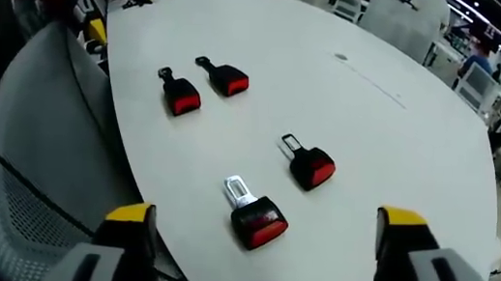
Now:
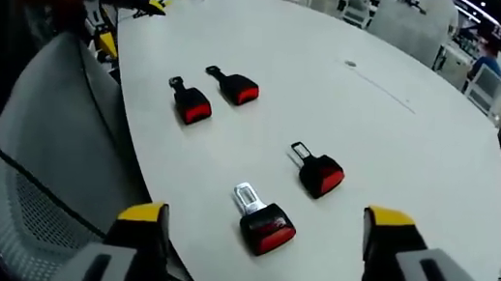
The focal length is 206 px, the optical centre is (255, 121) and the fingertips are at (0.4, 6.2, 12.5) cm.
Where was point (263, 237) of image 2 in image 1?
[255, 231]
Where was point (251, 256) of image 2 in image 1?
[243, 250]
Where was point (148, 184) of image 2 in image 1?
[135, 176]
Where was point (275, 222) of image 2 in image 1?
[266, 216]
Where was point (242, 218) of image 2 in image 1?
[233, 212]
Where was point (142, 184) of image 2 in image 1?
[130, 176]
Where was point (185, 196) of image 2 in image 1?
[174, 189]
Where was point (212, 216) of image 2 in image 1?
[202, 210]
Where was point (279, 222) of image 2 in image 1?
[270, 216]
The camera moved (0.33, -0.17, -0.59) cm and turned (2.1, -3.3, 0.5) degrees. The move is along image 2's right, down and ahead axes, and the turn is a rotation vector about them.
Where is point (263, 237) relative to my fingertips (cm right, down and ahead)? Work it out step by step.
Match in image 1: (255, 231)
Lens distortion: too large to triangulate
Depth ≈ 18.7 cm
Right of the camera ≈ 0.8 cm
Down from the camera ≈ 11.9 cm
Offset = (right, down, depth) − fingertips = (0.8, 11.9, 18.7) − (0.4, 6.2, 12.5) = (0.4, 5.7, 6.2) cm
Between the fingers? no
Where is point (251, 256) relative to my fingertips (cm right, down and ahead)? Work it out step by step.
Match in image 1: (243, 250)
Lens distortion: too large to triangulate
Depth ≈ 19.1 cm
Right of the camera ≈ -0.4 cm
Down from the camera ≈ 14.9 cm
Offset = (right, down, depth) − fingertips = (-0.4, 14.9, 19.1) − (0.4, 6.2, 12.5) = (-0.8, 8.7, 6.6) cm
Between the fingers? no
